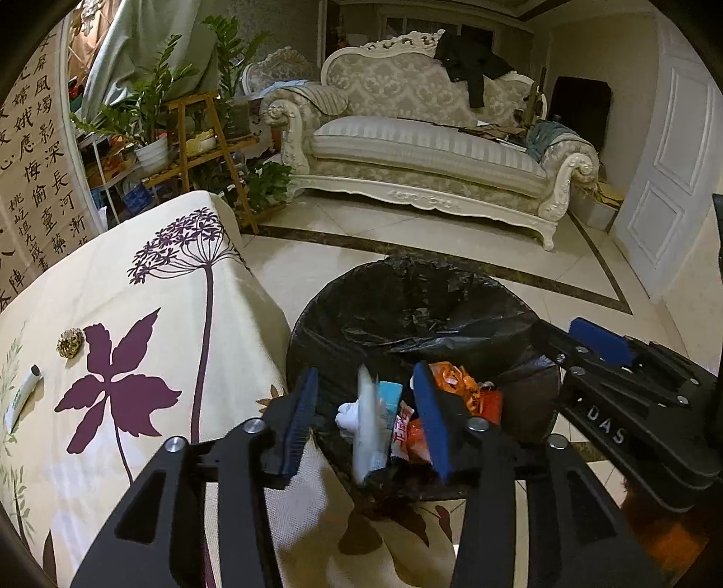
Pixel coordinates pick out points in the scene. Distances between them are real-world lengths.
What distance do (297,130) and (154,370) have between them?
1.469 metres

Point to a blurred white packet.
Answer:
(368,425)

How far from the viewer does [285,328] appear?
265 mm

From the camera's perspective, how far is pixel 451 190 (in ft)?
4.274

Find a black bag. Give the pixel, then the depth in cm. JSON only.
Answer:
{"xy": [407, 299], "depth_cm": 35.8}

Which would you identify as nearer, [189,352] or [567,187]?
[189,352]

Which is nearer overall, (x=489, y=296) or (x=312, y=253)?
(x=489, y=296)

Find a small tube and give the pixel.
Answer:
(21, 398)

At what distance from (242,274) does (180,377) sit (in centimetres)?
10.1

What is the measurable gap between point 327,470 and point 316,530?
1.16 inches

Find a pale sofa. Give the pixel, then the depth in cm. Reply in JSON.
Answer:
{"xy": [429, 149], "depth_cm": 115.6}

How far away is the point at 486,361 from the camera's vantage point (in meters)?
0.275

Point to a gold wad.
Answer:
(70, 343)

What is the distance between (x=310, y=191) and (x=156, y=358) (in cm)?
168.9

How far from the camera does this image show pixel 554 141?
1.034 meters

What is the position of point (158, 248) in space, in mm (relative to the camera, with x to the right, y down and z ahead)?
(-207, -56, 218)

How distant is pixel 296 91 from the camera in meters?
1.087

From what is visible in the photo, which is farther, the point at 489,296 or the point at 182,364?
the point at 489,296

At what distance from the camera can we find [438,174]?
1.259 meters

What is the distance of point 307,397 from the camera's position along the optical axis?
99 millimetres

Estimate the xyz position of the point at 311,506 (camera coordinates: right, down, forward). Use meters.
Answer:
(-0.023, 0.087, 0.094)

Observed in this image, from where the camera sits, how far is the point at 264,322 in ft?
0.615
